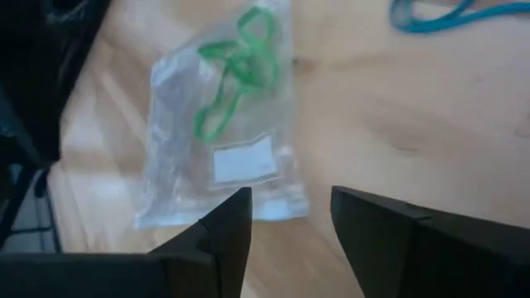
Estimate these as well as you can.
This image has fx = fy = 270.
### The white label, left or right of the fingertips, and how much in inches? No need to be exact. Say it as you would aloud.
Left by one inch.

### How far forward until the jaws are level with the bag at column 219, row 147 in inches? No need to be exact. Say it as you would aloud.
Three inches.

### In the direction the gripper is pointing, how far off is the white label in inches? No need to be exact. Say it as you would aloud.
Three inches.

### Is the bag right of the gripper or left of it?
Left.

